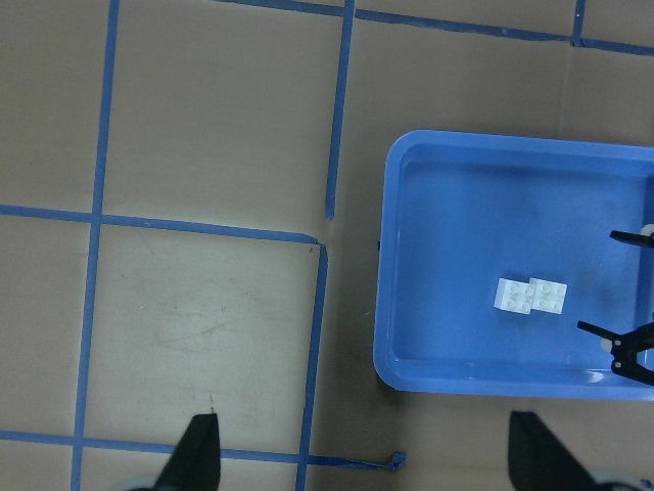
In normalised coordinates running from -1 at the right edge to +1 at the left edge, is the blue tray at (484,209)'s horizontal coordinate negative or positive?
negative

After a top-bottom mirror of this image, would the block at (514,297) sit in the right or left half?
right

